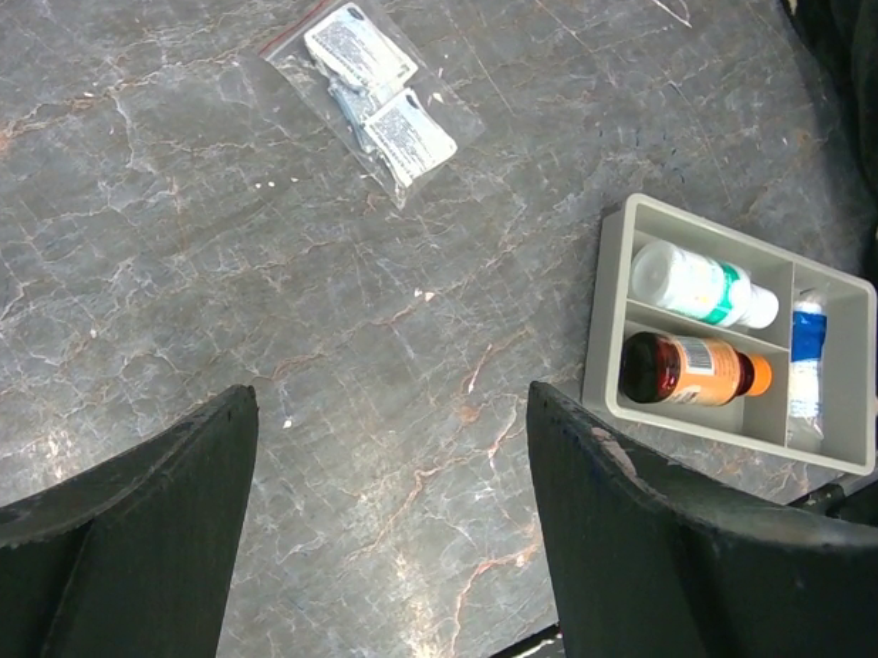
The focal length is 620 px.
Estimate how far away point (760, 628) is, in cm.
5.6
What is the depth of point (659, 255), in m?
0.386
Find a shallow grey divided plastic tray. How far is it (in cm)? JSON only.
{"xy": [745, 424], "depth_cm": 43.5}
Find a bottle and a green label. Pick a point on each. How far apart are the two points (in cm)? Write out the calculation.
Bottle: pixel (678, 370), depth ~ 36.8 cm
Green label: pixel (725, 306), depth ~ 39.3 cm
Difference across the image ~ 5.7 cm
Depth difference = 39.3 - 36.8 = 2.5 cm
Total distance = sqrt(difference across the image**2 + depth difference**2) = sqrt(5.7**2 + 2.5**2) = 6.2 cm
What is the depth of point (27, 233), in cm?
29.7
